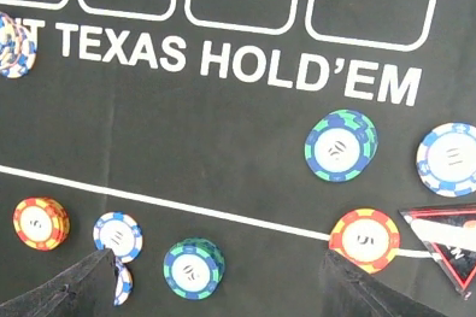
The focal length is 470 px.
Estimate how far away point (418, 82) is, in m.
0.281
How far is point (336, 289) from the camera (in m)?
0.127
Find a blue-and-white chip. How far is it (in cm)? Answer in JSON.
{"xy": [456, 151], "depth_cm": 27.3}
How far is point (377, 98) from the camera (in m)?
0.290
